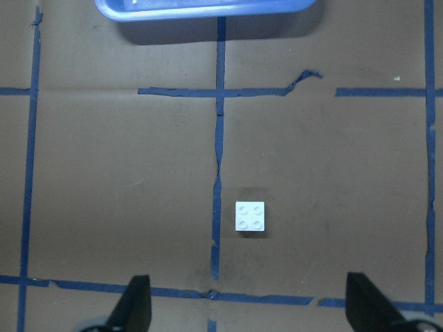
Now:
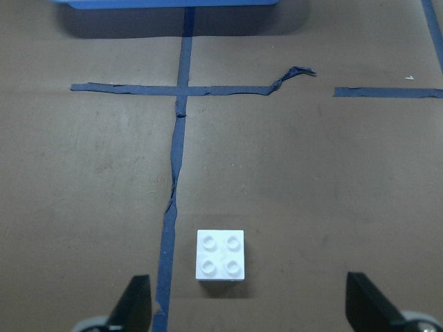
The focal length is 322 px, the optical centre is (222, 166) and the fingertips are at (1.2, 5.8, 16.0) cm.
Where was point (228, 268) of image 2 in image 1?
[254, 224]
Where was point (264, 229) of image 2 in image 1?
[277, 197]
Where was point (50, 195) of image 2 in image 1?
[139, 174]
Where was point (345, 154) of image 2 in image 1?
[337, 144]
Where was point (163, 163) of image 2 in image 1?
[209, 152]
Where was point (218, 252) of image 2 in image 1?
[248, 215]
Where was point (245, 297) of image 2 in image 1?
[264, 238]
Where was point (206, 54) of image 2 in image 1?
[237, 59]
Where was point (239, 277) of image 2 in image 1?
[260, 229]
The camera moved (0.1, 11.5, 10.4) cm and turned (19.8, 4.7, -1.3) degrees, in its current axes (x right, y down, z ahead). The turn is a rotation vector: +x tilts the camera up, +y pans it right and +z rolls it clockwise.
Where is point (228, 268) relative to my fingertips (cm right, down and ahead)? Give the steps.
Same point in image 1: (254, 224)
Lens distortion: small
With the camera's turn undone = (254, 224) rotated by (-19.8, -4.7, 1.3) degrees = (227, 352)
Disparity in y = 352 - 268 = 84 px
Pixels from centre = 352 - 166 = 186 px
Depth = (focal length · move down - pixels from centre · move ahead) / disparity = (322 · 11.5 - 186 · 10.4) / 84 = (3703 - 1934.4) / 84 = 1768.6 / 84 = 21.1 cm
Right of the camera = (x - centre x) · depth / focal length = (228 - 222) · 21.1 / 322 = 0.4 cm
Down from the camera = (y - centre y) · depth / focal length = (268 - 166) · 21.1 / 322 = 6.7 cm
From the fingertips = (right, down, depth) - fingertips = (0.4, 6.7, 21.1) - (1.2, 5.8, 16.0) = (-0.8, 0.9, 5.1) cm
Would closing now pinch that exact spot? no
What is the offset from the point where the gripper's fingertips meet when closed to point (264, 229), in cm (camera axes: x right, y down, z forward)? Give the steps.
Same point in image 1: (277, 197)
Lens distortion: small
With the camera's turn undone = (277, 197) rotated by (-19.8, -4.7, 1.3) degrees = (252, 318)
Disparity in y = 318 - 229 = 89 px
Pixels from centre = 318 - 166 = 152 px
Depth = (focal length · move down - pixels from centre · move ahead) / disparity = (322 · 11.5 - 152 · 10.4) / 89 = (3703 - 1580.8) / 89 = 2122.2 / 89 = 23.8 cm
Right of the camera = (x - centre x) · depth / focal length = (264 - 222) · 23.8 / 322 = 3.1 cm
Down from the camera = (y - centre y) · depth / focal length = (229 - 166) · 23.8 / 322 = 4.7 cm
From the fingertips = (right, down, depth) - fingertips = (3.1, 4.7, 23.8) - (1.2, 5.8, 16.0) = (1.9, -1.1, 7.8) cm
Would closing now pinch that exact spot? no
